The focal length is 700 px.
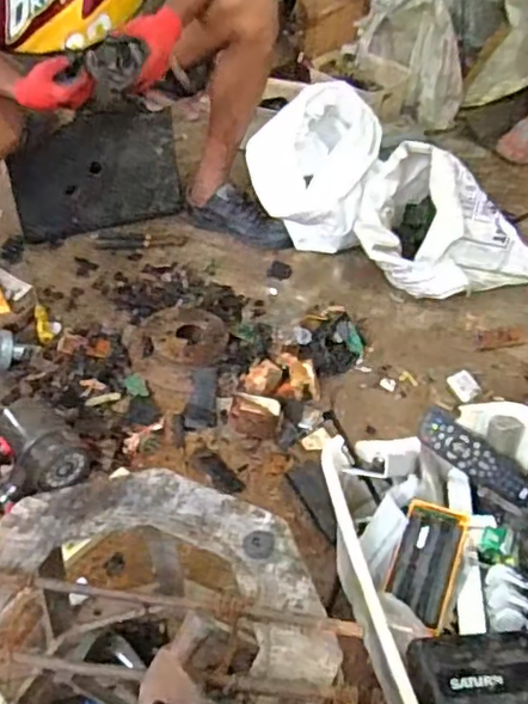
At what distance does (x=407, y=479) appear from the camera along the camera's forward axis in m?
0.942

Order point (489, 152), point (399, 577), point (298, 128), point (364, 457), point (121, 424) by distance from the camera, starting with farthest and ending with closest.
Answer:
point (489, 152) > point (298, 128) > point (121, 424) > point (364, 457) > point (399, 577)

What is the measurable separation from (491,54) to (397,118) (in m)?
0.410

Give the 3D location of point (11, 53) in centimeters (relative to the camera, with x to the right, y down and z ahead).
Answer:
(-53.5, -62.7, 149.3)

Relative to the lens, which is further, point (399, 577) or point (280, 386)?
point (280, 386)

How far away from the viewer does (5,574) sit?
0.685 metres

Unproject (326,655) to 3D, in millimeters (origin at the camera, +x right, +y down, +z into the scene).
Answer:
(59, 286, 639)

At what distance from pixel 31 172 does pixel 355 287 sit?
0.785 metres

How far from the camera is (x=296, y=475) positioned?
1.202 m

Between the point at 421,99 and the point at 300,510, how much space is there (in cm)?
138.1

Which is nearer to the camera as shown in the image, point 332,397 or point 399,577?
point 399,577

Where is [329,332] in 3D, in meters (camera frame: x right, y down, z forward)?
(0.126, -0.034, 1.384)

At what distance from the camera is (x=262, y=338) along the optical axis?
4.605 feet

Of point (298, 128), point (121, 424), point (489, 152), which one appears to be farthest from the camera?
point (489, 152)

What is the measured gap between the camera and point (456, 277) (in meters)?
1.425

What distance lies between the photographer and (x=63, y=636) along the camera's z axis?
96.6 cm

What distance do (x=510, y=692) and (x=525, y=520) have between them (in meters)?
0.277

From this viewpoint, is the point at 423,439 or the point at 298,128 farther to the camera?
the point at 298,128

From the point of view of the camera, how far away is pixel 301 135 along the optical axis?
159.3cm

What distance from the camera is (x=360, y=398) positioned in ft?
4.367

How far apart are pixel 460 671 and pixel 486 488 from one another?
1.098 feet

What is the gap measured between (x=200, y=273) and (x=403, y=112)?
885 millimetres

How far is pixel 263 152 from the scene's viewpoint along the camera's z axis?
5.311 ft
